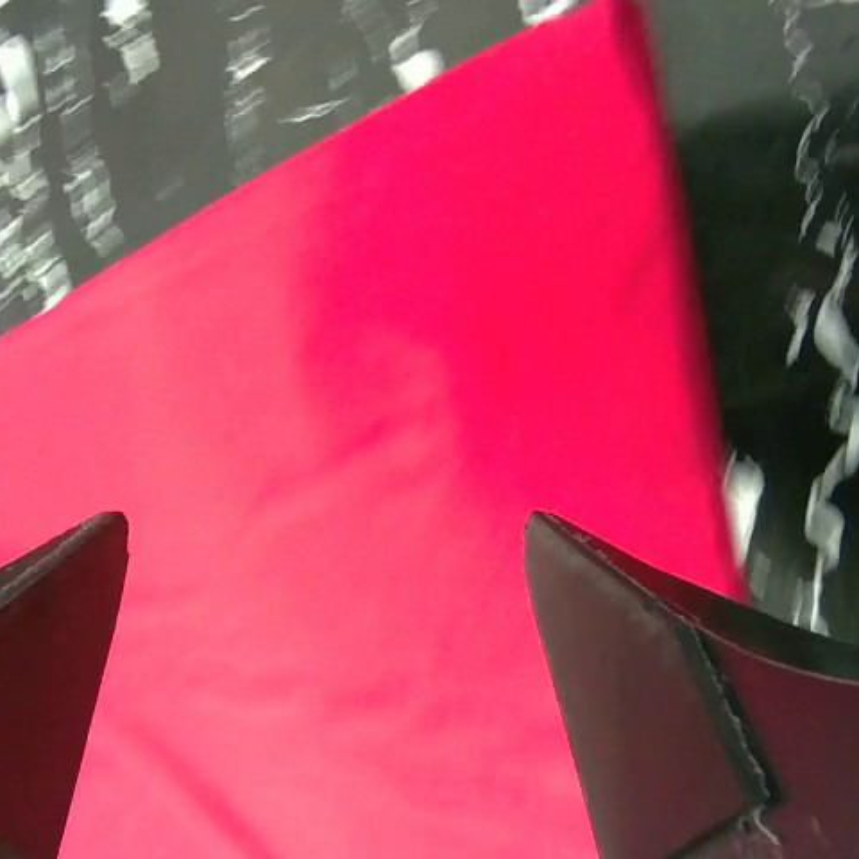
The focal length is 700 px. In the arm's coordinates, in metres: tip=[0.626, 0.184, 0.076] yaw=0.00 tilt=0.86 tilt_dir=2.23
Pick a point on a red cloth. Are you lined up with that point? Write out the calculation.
Red cloth: pixel (425, 339)
Going straight down, the gripper lands at: (446, 466)
Error right in the picture ≈ -0.007 m
Error up in the picture ≈ 0.035 m
Picture right, in the arm's axes = (cos(yaw), sin(yaw)) = (cos(0.00), sin(0.00)) = (1.000, 0.000)
Picture up, in the arm's axes = (-sin(yaw), cos(yaw)) = (0.000, 1.000)
Move = error right × picture right + error up × picture up = -0.007 × (1.000, 0.000) + 0.035 × (0.000, 1.000) = (-0.007, 0.035) m
Target = tip + move = (0.626, 0.184) + (-0.007, 0.035) = (0.619, 0.219) m
Length of the move = √((-0.007)² + 0.035²) = 0.036 m
Lined up (within 0.02 m)? 0.036 ≥ 0.02, so no
